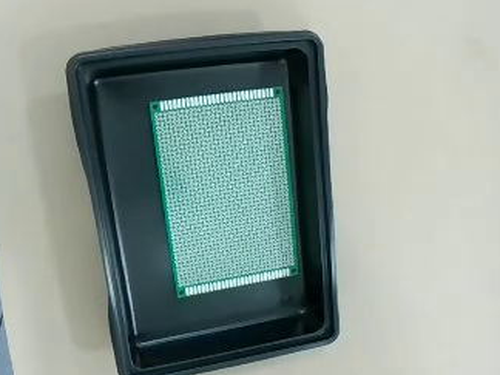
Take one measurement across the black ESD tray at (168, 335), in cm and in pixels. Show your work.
Real size ≈ 13.2 cm
Edge pixels: (96, 220), (329, 189)
Size in the image = √((329 - 96)² + (220 - 189)²) = 235 px
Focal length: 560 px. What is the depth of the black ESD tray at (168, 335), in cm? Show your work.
Depth = focal length × real size / size in the image = 560 × 13.2 / 235 = 31.5 cm
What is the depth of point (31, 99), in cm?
29.1
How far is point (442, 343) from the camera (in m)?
0.41
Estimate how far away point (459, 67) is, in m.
0.35
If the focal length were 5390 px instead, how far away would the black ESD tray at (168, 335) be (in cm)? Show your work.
Depth = focal length × real size / size in the image = 5390 × 13.2 / 235 = 302.8 cm
